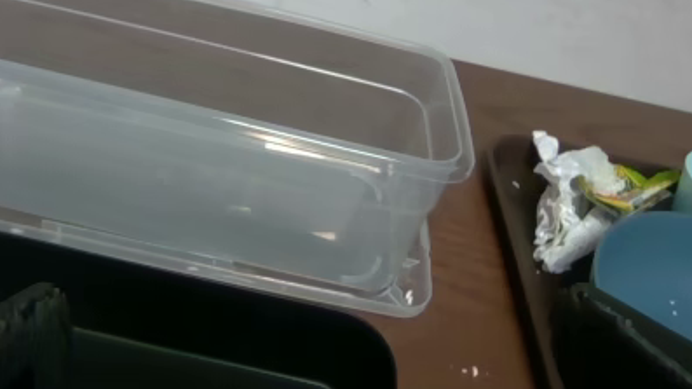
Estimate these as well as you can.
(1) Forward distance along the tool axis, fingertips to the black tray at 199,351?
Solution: Looks like 11 cm.
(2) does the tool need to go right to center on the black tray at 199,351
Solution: No.
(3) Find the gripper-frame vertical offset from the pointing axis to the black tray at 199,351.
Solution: Move 14 cm down.
